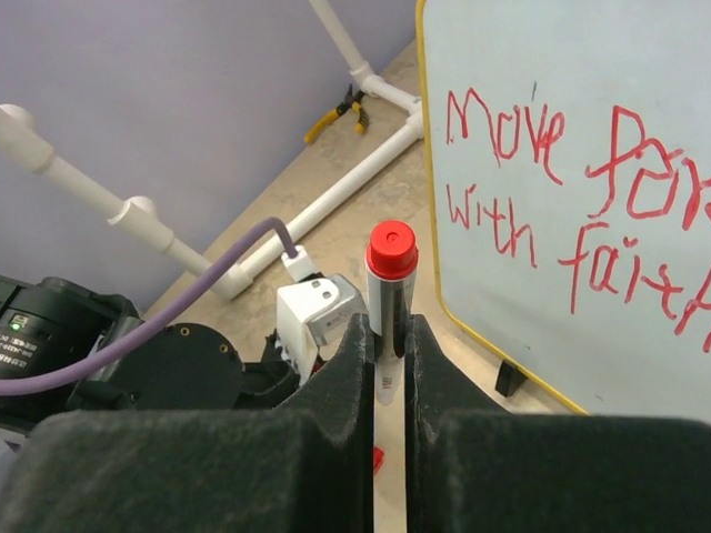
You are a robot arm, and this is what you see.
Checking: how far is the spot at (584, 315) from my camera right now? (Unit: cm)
29.9 cm
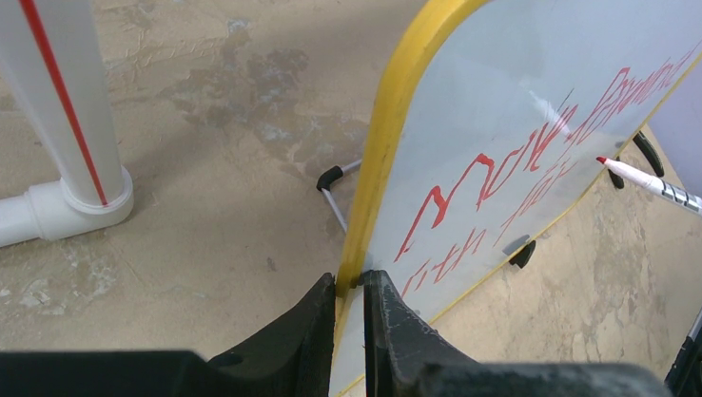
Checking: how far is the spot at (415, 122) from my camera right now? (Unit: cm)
9.4 cm
